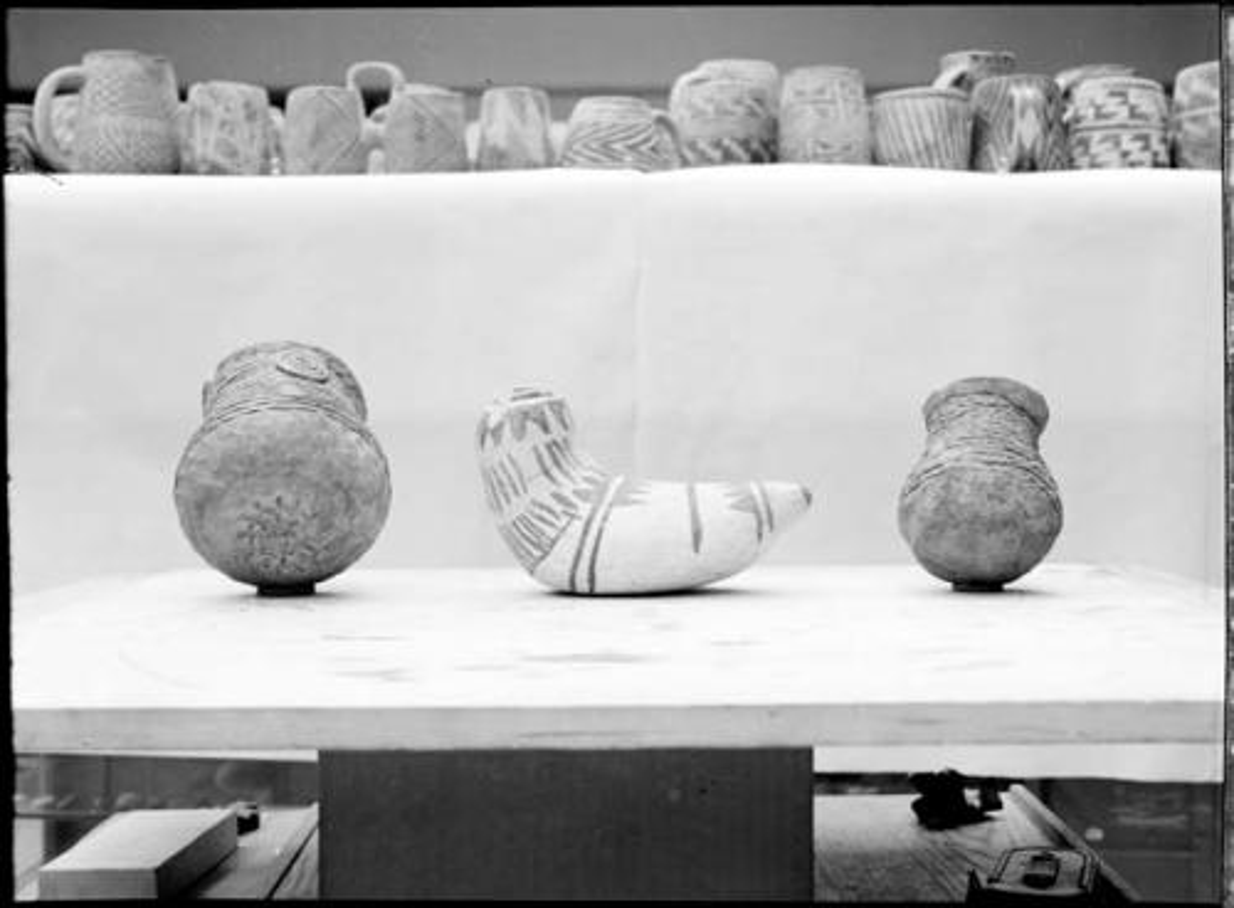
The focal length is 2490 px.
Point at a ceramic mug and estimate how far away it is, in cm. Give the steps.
Position in the image: (114, 114)
Opposite edges: (35, 119), (176, 109)
Span in the image = sqrt((176 - 35)^2 + (119 - 109)^2) = 141 px
Actual span ≈ 13.1 cm
Distance = focal length * actual span / span in the image = 2490 * 13.1 / 141 = 231.3 cm
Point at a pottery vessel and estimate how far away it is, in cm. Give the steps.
Position in the image: (615, 509)
Opposite edges: (480, 467), (761, 553)
Span in the image = sqrt((761 - 480)^2 + (553 - 467)^2) = 294 px
Actual span ≈ 21.7 cm
Distance = focal length * actual span / span in the image = 2490 * 21.7 / 294 = 183.8 cm
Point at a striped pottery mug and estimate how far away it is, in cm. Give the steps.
Position in the image: (620, 136)
Opposite edges: (566, 132), (679, 141)
Span in the image = sqrt((679 - 566)^2 + (141 - 132)^2) = 113 px
Actual span ≈ 10.5 cm
Distance = focal length * actual span / span in the image = 2490 * 10.5 / 113 = 231.4 cm
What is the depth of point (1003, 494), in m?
1.834
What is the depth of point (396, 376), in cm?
228.9
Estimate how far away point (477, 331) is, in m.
2.294
